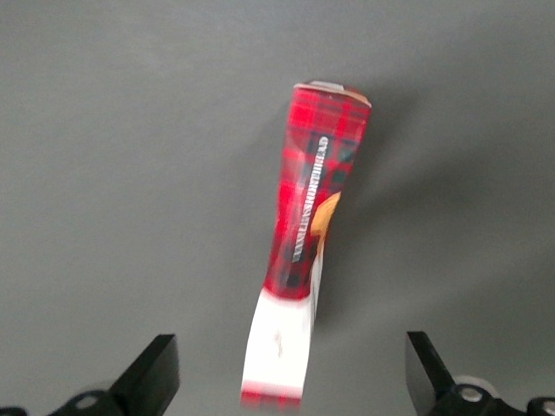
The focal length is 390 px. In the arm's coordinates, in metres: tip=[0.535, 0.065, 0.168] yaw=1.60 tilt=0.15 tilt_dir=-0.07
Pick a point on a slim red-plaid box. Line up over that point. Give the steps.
Slim red-plaid box: at (313, 215)
Where the gripper would land: (298, 258)
Gap right in the image ≈ 0.010 m
Gap up in the image ≈ 0.028 m
Image right, in the arm's axes = (cos(yaw), sin(yaw)) = (cos(1.60), sin(1.60)) = (-0.029, 1.000)
Image up, in the arm's axes = (-sin(yaw), cos(yaw)) = (-1.000, -0.029)
Move = gap right · image right + gap up · image up = 0.010 · (-0.029, 1.000) + 0.028 · (-1.000, -0.029) = (-0.028, 0.009) m
New position = tip + move = (0.535, 0.065) + (-0.028, 0.009) = (0.507, 0.074) m
Distance to move = √((-0.028)² + 0.009²) = 0.029 m
Lined up before moving (within 0.02 m)? 0.029 ≥ 0.02, so no
